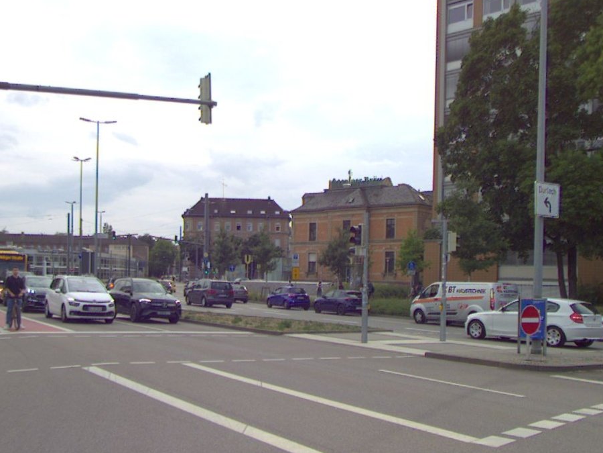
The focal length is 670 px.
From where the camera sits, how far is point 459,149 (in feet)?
129

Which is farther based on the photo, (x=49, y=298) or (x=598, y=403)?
(x=49, y=298)

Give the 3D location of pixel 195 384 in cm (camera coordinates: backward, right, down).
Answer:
(-908, -149, 213)

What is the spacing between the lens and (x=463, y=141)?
38.8 metres

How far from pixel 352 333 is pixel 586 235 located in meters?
18.5

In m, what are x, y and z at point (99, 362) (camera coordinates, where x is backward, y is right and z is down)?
(-11.00, -3.48, 2.25)

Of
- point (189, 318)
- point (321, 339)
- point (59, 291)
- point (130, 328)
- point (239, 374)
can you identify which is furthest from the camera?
point (189, 318)

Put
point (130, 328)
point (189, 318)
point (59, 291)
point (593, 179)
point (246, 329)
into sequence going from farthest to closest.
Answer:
1. point (593, 179)
2. point (189, 318)
3. point (59, 291)
4. point (246, 329)
5. point (130, 328)

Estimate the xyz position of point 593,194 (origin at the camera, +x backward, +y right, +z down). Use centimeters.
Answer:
(-3221, 1299, -130)

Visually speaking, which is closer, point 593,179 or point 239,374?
point 239,374

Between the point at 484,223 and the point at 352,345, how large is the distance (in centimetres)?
1855

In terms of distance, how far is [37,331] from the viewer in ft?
55.7

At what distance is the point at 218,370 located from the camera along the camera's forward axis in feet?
35.3

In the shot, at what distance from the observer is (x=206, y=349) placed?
1422 cm

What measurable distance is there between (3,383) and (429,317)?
25.0 m

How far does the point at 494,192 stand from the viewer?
39076 mm

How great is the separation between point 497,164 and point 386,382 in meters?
27.7

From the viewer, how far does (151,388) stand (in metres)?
8.61

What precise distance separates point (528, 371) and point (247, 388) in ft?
21.1

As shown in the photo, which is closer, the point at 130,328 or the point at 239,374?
the point at 239,374

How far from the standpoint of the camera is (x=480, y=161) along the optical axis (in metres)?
38.2

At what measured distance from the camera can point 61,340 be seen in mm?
14698

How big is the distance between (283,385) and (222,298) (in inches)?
1218
